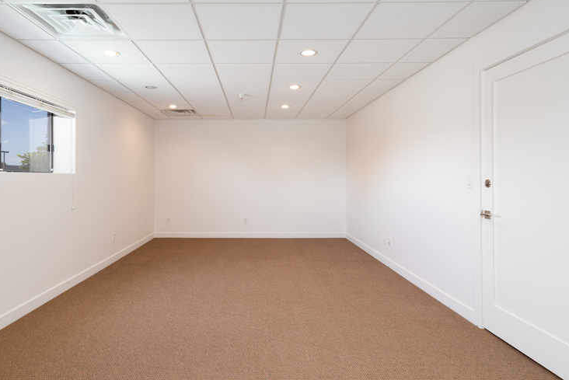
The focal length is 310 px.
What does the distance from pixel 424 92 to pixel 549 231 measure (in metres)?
2.01

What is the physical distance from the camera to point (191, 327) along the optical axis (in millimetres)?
2662

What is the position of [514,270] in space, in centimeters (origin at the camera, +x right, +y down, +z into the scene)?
(172, 61, 254)

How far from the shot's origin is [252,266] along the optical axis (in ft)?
14.9

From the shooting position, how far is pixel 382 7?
7.53 ft

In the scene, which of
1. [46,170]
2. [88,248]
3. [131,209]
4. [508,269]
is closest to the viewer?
[508,269]

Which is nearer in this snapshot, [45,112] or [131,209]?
[45,112]

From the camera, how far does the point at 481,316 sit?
9.45ft

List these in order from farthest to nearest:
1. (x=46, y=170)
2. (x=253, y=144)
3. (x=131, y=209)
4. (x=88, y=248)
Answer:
(x=253, y=144)
(x=131, y=209)
(x=88, y=248)
(x=46, y=170)

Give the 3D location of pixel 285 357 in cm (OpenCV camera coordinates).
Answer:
(-1, 123, 228)

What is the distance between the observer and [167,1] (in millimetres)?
2054

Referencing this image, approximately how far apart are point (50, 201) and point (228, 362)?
97.8 inches

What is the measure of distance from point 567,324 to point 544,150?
112 centimetres

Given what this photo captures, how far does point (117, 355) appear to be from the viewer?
2175mm

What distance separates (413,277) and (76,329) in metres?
3.69

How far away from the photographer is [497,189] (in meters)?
2.67

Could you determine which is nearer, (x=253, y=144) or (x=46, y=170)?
(x=46, y=170)

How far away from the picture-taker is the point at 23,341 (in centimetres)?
225

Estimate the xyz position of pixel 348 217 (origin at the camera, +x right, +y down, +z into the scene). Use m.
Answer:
(1.29, 0.59, 6.64)

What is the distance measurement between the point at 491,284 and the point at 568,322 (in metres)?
0.61

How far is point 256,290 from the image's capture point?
3.61m

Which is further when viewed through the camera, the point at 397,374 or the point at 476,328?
the point at 476,328

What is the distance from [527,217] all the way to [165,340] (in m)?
2.90
